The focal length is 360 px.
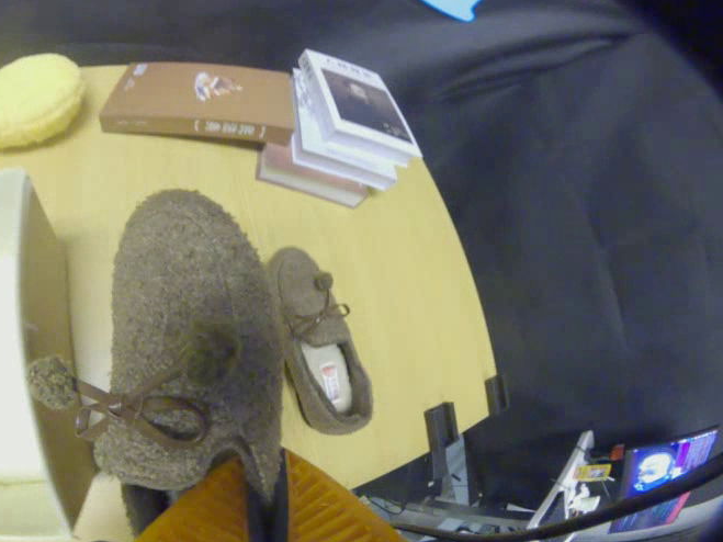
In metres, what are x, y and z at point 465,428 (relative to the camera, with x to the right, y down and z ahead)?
(0.187, 0.284, 0.527)

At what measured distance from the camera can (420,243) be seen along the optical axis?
2.054ft

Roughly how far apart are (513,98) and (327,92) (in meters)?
0.691

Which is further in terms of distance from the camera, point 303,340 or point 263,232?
point 263,232

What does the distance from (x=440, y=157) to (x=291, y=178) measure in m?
0.797

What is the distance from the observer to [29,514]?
0.332 feet

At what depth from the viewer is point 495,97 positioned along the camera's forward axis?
0.897m

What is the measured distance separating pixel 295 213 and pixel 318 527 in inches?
18.19

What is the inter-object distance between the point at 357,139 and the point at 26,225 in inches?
16.85

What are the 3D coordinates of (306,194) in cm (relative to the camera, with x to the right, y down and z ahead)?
(-7.6, -13.1, 52.1)

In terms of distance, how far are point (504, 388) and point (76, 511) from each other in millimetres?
647

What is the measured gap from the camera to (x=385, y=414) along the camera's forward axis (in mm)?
448

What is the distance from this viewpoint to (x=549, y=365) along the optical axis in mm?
1007

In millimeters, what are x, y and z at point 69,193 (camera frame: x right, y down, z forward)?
(-322, -120, 306)

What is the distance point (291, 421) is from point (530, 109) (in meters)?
1.060

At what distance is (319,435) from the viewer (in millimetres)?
380

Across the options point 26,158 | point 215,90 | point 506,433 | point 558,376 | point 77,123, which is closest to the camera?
point 26,158

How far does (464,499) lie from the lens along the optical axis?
4.356 feet

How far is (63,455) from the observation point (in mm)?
140

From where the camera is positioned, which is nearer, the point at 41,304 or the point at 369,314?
the point at 41,304

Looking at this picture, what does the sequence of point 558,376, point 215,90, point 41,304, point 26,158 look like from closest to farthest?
point 41,304 < point 26,158 < point 215,90 < point 558,376

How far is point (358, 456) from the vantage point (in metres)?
0.399

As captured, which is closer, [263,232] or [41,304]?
[41,304]
